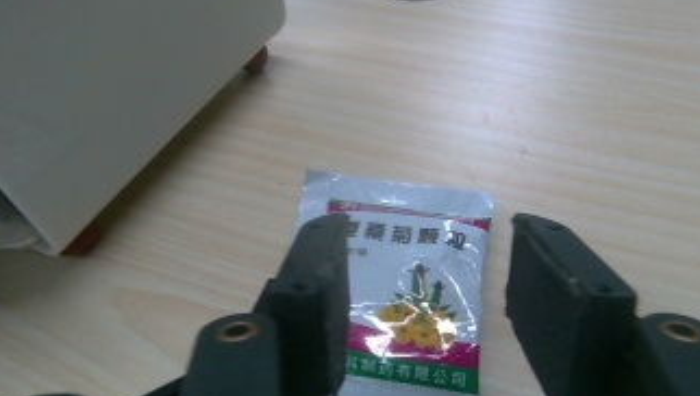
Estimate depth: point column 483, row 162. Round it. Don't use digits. nineteen centimetres
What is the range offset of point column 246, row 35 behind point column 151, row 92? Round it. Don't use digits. four centimetres
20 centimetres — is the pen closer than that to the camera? not in frame
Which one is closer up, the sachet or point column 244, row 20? the sachet
